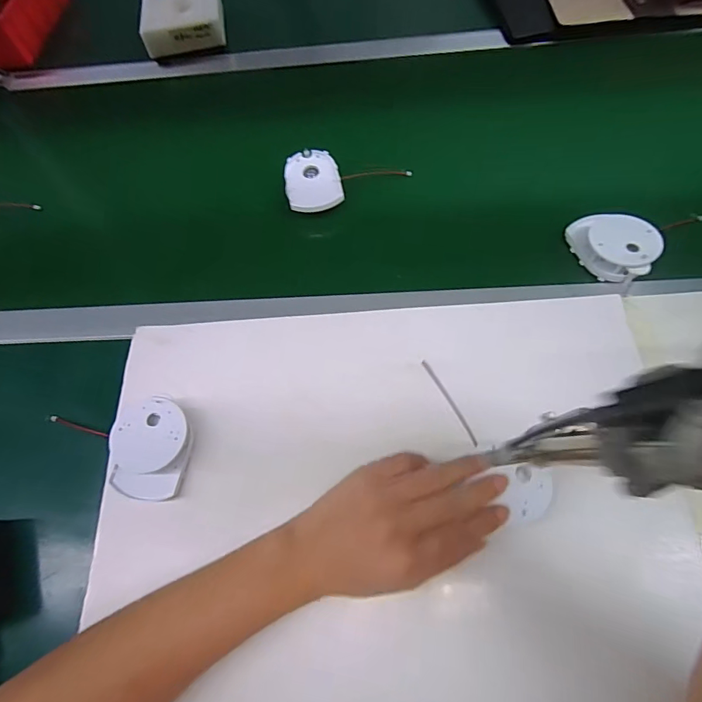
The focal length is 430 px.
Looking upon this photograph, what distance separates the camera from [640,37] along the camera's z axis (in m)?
0.588

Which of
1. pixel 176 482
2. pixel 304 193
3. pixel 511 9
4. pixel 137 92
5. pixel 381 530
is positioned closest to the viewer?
pixel 381 530

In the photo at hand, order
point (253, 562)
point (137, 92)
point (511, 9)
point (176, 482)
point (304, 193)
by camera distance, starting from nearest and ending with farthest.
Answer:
1. point (253, 562)
2. point (176, 482)
3. point (304, 193)
4. point (511, 9)
5. point (137, 92)

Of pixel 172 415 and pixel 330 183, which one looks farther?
pixel 330 183

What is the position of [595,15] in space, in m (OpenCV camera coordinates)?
(0.340, -0.469, 0.597)

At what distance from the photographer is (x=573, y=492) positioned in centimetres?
34.6

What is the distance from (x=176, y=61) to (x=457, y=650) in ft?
2.752

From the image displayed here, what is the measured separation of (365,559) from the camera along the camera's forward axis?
0.293m

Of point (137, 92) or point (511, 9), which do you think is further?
point (137, 92)

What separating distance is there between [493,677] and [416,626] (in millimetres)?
63

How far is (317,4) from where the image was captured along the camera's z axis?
1.668m

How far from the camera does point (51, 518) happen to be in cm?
40.3

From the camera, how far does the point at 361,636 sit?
32.6 cm

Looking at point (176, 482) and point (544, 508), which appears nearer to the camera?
point (544, 508)

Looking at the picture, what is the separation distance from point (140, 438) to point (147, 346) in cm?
10.4

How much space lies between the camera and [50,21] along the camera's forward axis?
2.264 feet

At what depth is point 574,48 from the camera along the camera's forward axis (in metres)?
0.620

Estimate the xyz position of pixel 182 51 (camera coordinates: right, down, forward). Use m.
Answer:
(-0.254, -0.451, 0.634)

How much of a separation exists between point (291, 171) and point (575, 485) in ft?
1.386

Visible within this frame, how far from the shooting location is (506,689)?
1.064ft

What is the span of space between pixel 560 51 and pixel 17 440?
2.757ft

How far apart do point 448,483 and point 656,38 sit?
0.674 meters

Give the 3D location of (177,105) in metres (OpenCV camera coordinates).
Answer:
(-0.357, -0.506, 0.869)
